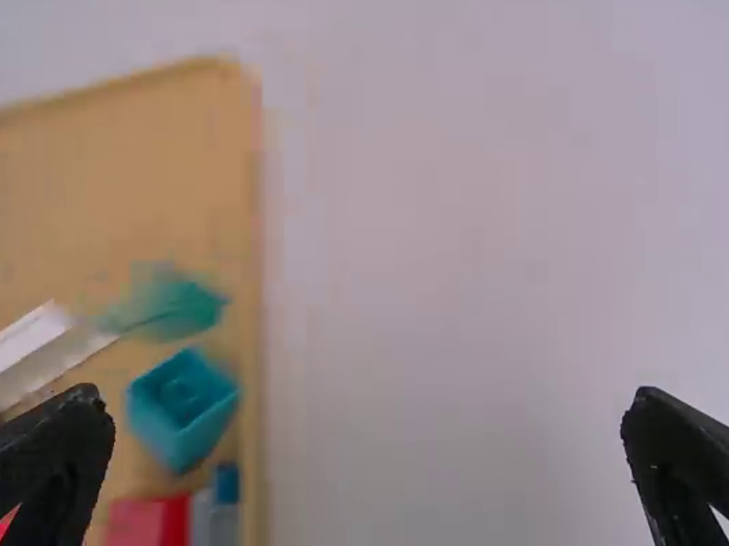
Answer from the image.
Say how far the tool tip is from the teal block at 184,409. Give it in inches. Estimated at 5.3 inches.
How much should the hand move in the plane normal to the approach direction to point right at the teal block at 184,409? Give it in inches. It's 2.7 inches to the left and 3.2 inches down in the gripper's frame.
